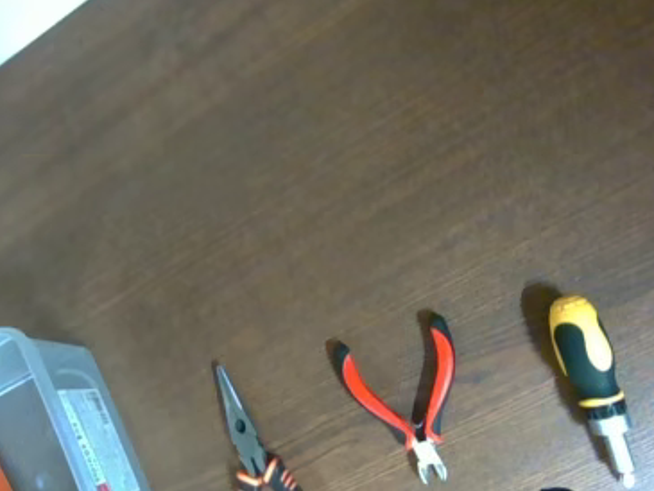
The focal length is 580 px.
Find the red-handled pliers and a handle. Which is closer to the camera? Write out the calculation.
Red-handled pliers: pixel (420, 432), depth ≈ 38.4 cm
Handle: pixel (583, 346), depth ≈ 34.4 cm
Compare the depths: 34.4 < 38.4
Closer: handle
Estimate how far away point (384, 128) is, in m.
0.42
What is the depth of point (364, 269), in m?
0.41
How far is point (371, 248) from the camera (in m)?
0.41
